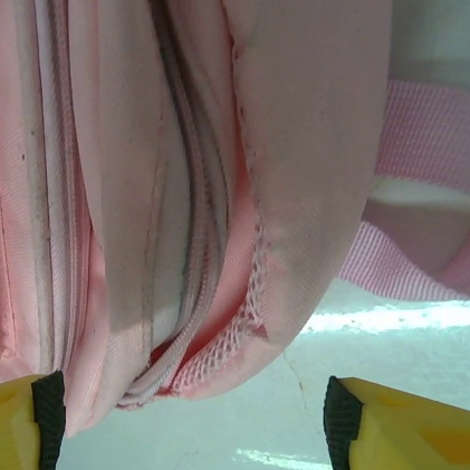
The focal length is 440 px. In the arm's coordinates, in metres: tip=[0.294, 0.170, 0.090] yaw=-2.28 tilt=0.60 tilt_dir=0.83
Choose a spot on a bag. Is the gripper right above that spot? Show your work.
Bag: pixel (113, 179)
Going straight down, the gripper lands at: (261, 324)
Offset right in the picture ≈ -0.035 m
Offset up in the picture ≈ 0.038 m
Picture right, in the arm's axes = (cos(yaw), sin(yaw)) = (cos(-2.28), sin(-2.28)) = (-0.651, -0.759)
Picture up, in the arm's axes = (-sin(yaw), cos(yaw)) = (0.759, -0.651)
Move = offset right × picture right + offset up × picture up = -0.035 × (-0.651, -0.759) + 0.038 × (0.759, -0.651) = (0.052, 0.002) m
New position = tip + move = (0.294, 0.170) + (0.052, 0.002) = (0.346, 0.172) m
Distance to move = √(0.052² + 0.002²) = 0.052 m
Lined up (within 0.02 m)? 0.052 ≥ 0.02, so no
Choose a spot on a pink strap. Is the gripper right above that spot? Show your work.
Pink strap: pixel (442, 136)
Going straight down, the gripper lands at: (261, 324)
Offset right in the picture ≈ 0.028 m
Offset up in the picture ≈ 0.048 m
Picture right, in the arm's axes = (cos(yaw), sin(yaw)) = (cos(-2.28), sin(-2.28)) = (-0.651, -0.759)
Picture up, in the arm's axes = (-sin(yaw), cos(yaw)) = (0.759, -0.651)
Move = offset right × picture right + offset up × picture up = 0.028 × (-0.651, -0.759) + 0.048 × (0.759, -0.651) = (0.018, -0.053) m
New position = tip + move = (0.294, 0.170) + (0.018, -0.053) = (0.312, 0.117) m
Distance to move = √(0.018² + (-0.053)²) = 0.056 m
Lined up (within 0.02 m)? 0.056 ≥ 0.02, so no
